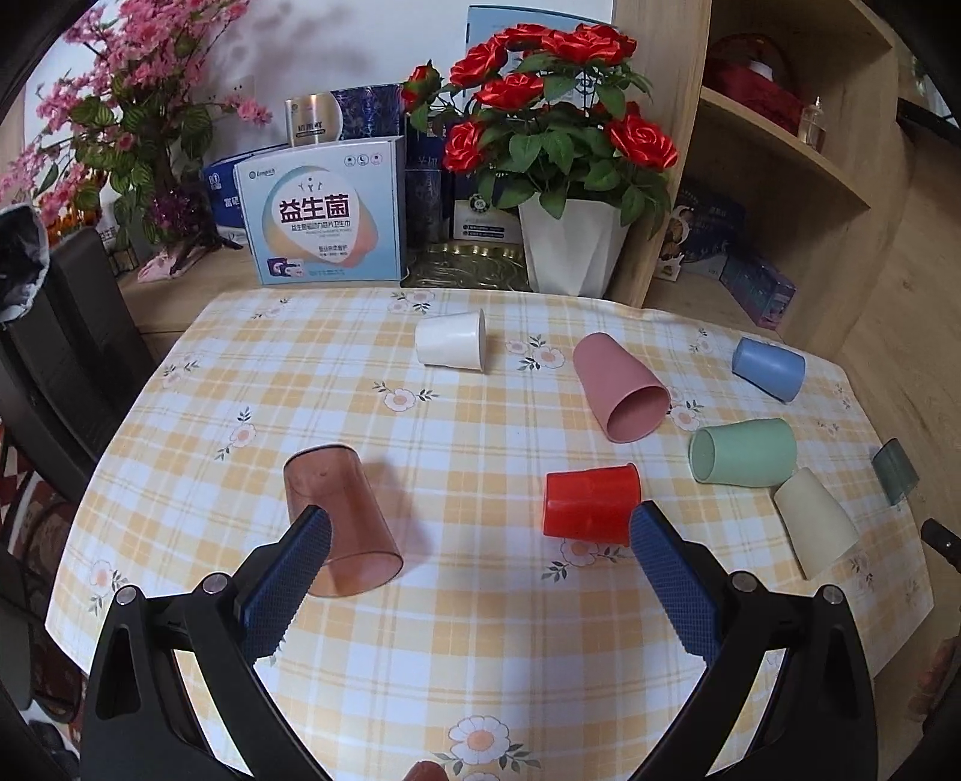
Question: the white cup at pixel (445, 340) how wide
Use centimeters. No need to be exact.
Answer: 7 cm

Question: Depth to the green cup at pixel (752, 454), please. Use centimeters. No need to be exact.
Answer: 27 cm

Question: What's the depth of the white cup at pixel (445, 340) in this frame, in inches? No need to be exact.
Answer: 14 in

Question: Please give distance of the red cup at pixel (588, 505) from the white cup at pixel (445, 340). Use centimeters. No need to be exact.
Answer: 21 cm

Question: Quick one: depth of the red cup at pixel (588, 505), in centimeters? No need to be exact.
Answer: 24 cm

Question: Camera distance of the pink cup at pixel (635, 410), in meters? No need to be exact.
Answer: 0.35 m

